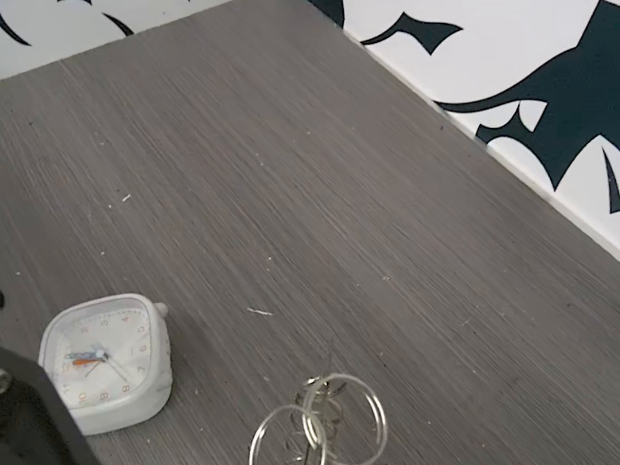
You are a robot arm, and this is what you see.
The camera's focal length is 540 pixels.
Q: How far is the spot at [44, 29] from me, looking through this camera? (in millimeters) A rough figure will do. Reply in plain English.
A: The depth is 722 mm.
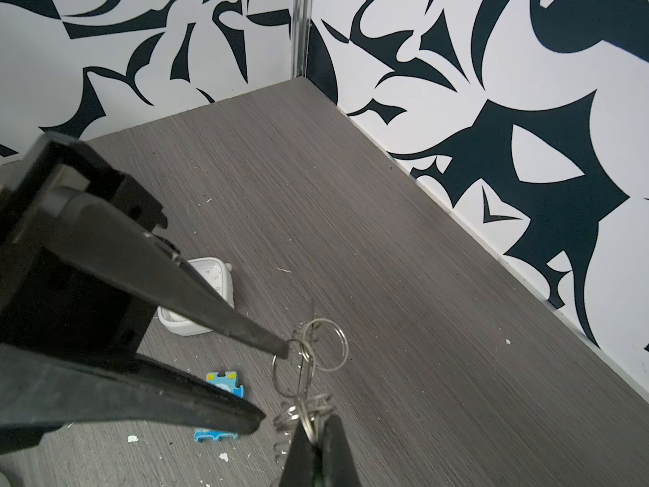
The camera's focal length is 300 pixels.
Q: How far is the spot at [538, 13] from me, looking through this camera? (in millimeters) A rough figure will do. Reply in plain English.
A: The depth is 414 mm.
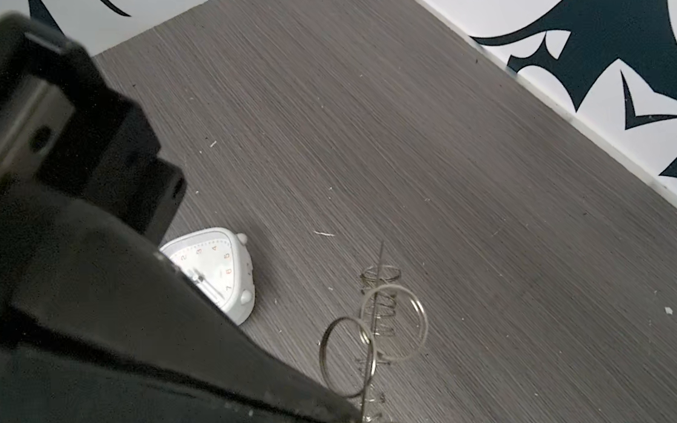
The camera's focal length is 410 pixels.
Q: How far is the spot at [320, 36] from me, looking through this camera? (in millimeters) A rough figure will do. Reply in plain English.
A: The depth is 617 mm.
